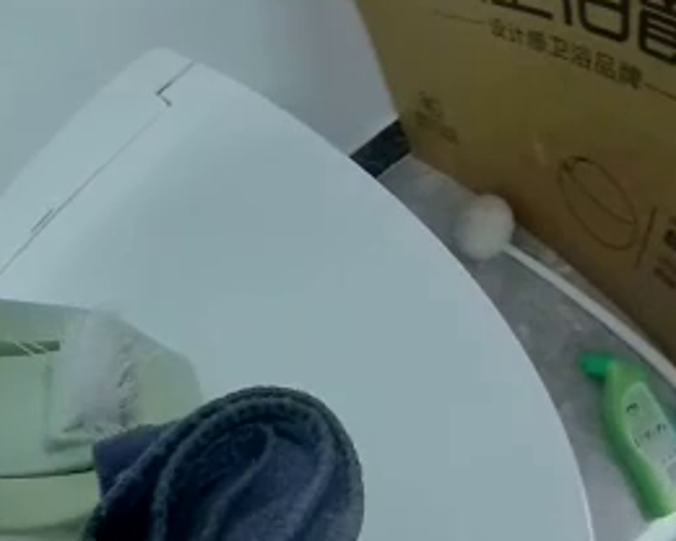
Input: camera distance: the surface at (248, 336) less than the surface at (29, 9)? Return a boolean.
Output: True
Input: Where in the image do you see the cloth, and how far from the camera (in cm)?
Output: (219, 492), 7.4 centimeters
